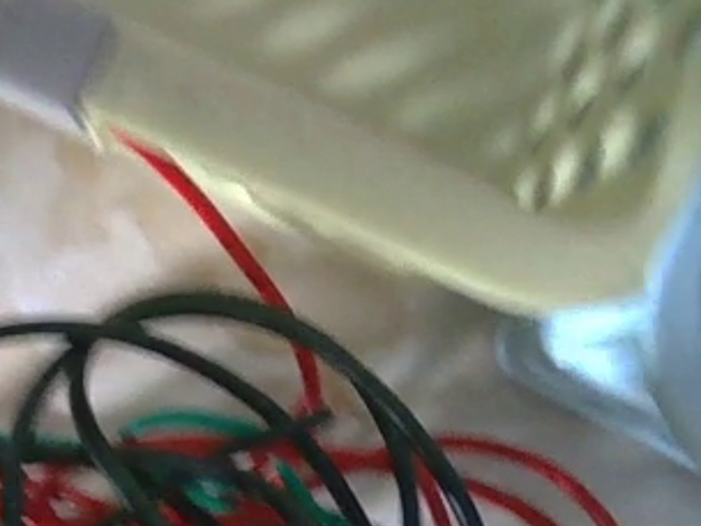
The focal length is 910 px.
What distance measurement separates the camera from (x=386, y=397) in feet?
0.514

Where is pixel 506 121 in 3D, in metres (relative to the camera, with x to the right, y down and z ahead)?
(0.030, -0.027, 0.185)

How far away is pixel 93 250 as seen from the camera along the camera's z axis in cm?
17.3

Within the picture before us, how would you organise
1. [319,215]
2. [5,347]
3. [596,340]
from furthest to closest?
[5,347] > [596,340] > [319,215]

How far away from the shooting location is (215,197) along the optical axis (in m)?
0.179

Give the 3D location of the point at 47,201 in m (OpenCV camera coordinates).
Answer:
(-0.058, -0.012, 0.173)

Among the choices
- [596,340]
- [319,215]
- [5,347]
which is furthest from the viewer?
[5,347]

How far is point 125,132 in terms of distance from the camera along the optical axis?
0.316 ft

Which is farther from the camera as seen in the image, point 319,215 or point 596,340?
point 596,340

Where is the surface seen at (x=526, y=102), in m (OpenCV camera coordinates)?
(0.034, -0.030, 0.185)

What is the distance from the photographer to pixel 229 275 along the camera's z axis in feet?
0.579

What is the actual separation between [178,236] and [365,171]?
8.6 cm

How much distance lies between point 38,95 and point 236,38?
92mm

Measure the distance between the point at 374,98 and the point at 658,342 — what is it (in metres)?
0.099

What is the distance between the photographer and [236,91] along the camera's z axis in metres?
0.097

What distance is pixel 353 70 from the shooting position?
0.603 ft

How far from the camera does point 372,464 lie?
168mm

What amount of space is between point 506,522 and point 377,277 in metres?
0.055

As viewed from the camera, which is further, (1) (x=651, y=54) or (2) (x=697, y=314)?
(1) (x=651, y=54)

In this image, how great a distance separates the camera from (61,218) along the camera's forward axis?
0.568 ft

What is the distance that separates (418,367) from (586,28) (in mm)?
69

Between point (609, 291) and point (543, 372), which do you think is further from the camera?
point (543, 372)

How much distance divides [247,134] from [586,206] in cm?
4.8
